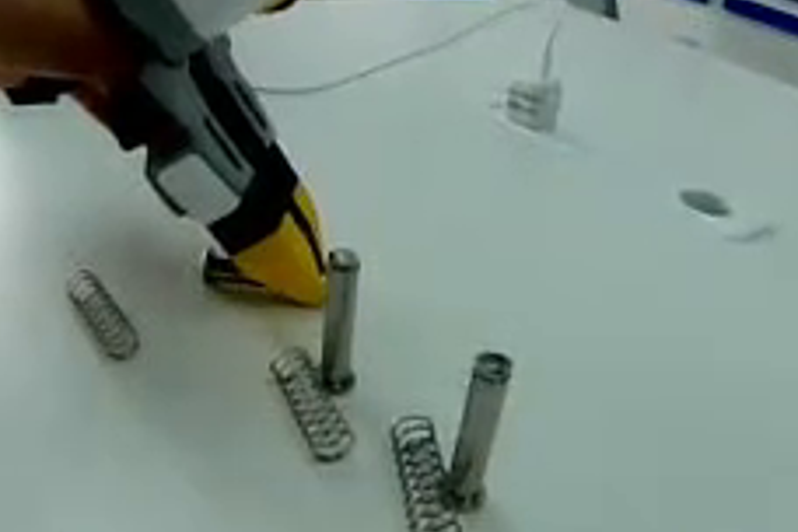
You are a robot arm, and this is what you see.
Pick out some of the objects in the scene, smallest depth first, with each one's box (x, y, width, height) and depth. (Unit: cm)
1. metal cylindrical pin: [448, 350, 66, 161], 21.0 cm
2. metal spring: [270, 346, 84, 116], 25.3 cm
3. metal cylindrical pin: [318, 248, 42, 144], 25.7 cm
4. metal spring: [66, 270, 74, 90], 29.0 cm
5. white power adapter: [504, 21, 60, 112], 57.3 cm

